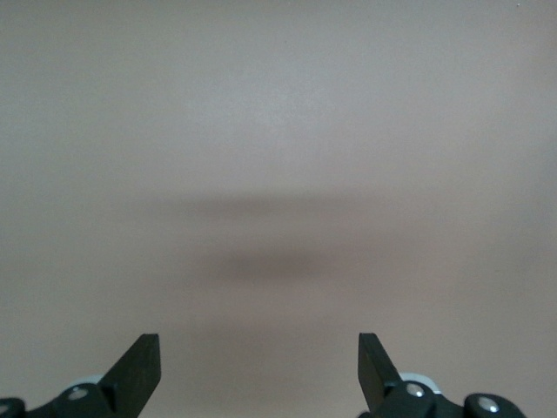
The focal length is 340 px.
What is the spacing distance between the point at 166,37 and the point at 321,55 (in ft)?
0.63

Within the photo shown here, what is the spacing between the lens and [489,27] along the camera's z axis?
0.41 m

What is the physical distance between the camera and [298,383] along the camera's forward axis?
49.9 centimetres

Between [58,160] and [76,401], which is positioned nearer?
[76,401]

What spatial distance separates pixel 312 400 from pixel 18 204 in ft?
1.62

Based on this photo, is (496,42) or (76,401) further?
(496,42)

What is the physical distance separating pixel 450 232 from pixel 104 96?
488 millimetres

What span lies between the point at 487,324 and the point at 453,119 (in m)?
0.30

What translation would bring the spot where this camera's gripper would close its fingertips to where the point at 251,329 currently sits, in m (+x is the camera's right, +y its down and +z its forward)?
(-0.032, 0.106, 0.321)

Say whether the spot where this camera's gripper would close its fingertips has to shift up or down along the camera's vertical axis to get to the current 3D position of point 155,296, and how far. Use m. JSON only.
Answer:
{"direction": "down", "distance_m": 0.056}

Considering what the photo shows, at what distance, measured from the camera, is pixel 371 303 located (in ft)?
1.58

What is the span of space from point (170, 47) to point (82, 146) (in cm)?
16.8

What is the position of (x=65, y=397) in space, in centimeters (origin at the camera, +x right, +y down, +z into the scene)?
(-6.6, 5.7, 10.3)

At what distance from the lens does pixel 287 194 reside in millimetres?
452

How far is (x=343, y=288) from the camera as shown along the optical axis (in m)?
0.48

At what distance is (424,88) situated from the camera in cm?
42.3

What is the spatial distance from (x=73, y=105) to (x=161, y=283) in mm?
256

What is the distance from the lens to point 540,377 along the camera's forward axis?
503 millimetres

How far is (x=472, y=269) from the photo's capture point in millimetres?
475

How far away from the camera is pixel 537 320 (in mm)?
488

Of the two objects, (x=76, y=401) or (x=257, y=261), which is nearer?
(x=76, y=401)

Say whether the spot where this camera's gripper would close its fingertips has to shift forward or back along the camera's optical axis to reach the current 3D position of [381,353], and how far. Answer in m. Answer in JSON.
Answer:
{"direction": "back", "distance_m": 0.035}

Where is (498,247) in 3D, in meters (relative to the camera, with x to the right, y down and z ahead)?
(0.304, 0.049, 0.469)

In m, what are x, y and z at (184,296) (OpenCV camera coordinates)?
(-0.135, 0.118, 0.474)

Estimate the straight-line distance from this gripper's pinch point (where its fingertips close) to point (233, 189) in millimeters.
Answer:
304
